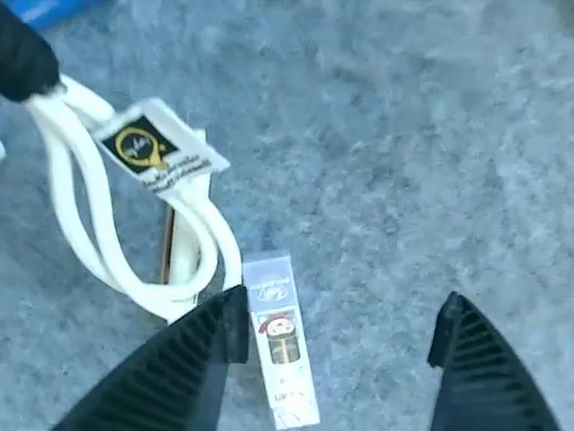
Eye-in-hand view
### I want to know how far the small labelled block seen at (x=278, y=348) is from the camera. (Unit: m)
0.16 meters

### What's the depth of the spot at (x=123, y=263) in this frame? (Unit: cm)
15 centimeters

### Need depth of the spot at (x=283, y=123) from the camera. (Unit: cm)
17 centimeters

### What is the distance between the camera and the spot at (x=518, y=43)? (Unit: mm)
172 millimeters

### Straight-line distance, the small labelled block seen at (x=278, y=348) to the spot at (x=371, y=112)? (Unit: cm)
9 centimeters

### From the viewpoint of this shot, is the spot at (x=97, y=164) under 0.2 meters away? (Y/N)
Y

